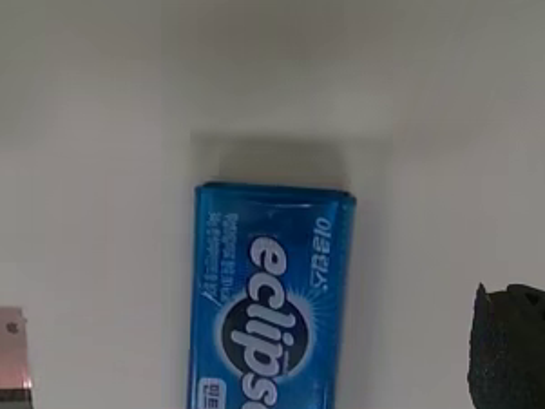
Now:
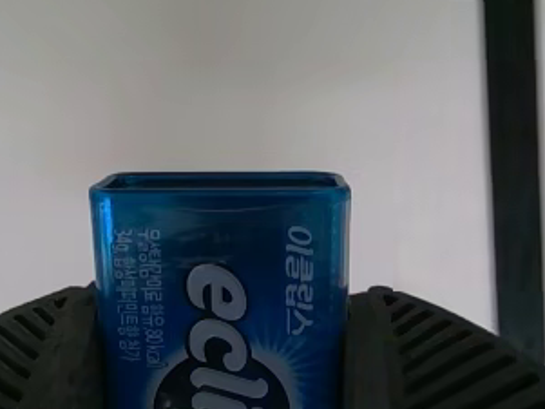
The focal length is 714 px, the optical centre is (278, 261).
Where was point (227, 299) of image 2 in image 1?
moved
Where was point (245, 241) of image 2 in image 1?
moved
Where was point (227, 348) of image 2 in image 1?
moved
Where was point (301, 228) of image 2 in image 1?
moved
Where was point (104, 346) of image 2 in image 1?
on the gripper
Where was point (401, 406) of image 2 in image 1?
on the gripper
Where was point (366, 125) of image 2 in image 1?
out of view
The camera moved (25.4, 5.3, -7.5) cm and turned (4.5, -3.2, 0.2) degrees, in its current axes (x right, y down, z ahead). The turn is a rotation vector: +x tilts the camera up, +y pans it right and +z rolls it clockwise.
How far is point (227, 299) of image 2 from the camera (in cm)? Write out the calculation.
In image 1: it moved, so can't triangulate
Depth by eye ≈ 10.6 cm
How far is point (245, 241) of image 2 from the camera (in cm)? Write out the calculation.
In image 1: it moved, so can't triangulate
Depth by eye ≈ 10.4 cm
